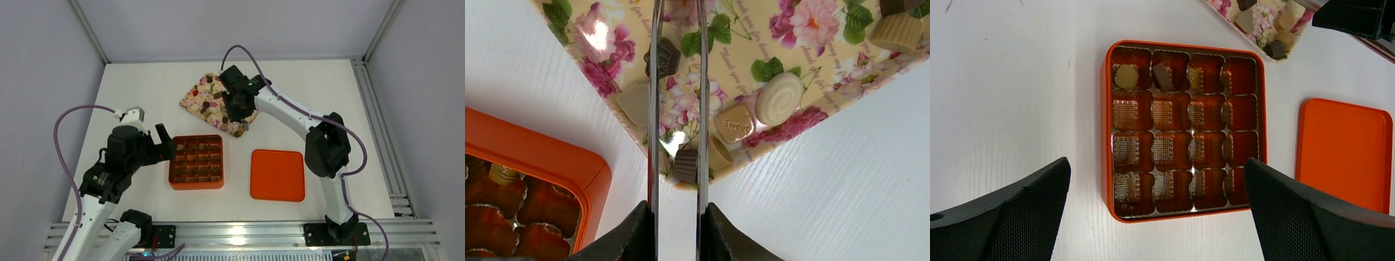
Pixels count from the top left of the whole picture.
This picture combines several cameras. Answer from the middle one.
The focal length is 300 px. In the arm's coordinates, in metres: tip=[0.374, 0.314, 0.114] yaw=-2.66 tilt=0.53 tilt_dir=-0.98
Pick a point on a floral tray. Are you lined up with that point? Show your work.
Floral tray: at (806, 32)
Where the gripper would land: (685, 161)
Offset right in the image ≈ 0.077 m
Offset up in the image ≈ 0.087 m
Image right, in the arm's axes = (cos(yaw), sin(yaw)) = (cos(-2.66), sin(-2.66)) = (-0.886, -0.463)
Image up, in the arm's axes = (-sin(yaw), cos(yaw)) = (0.463, -0.886)
Move = offset right × image right + offset up × image up = 0.077 × (-0.886, -0.463) + 0.087 × (0.463, -0.886) = (-0.028, -0.113) m
New position = tip + move = (0.374, 0.314) + (-0.028, -0.113) = (0.346, 0.201) m
Distance to move = √((-0.028)² + (-0.113)²) = 0.116 m
Lined up (within 0.02 m)? 0.116 ≥ 0.02, so no
